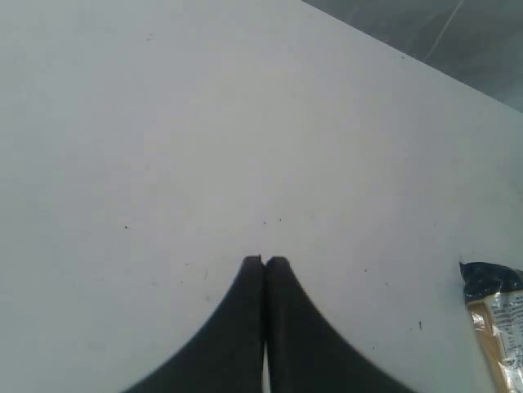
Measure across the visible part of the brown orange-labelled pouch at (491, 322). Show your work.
True span ≈ 7.9 cm
Edge pixels: (491, 264), (491, 371)
Span in pixels = 371 - 264 = 107 px
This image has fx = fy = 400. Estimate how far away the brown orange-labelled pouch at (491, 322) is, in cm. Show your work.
Depth = focal length · true span / span in pixels = 400 · 7.9 / 107 = 29.5 cm
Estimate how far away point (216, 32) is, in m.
0.492
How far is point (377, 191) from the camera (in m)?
0.391
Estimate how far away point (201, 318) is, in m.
0.253
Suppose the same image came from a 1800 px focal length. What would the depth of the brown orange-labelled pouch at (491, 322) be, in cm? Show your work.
Depth = focal length · true span / span in pixels = 1800 · 7.9 / 107 = 132.9 cm
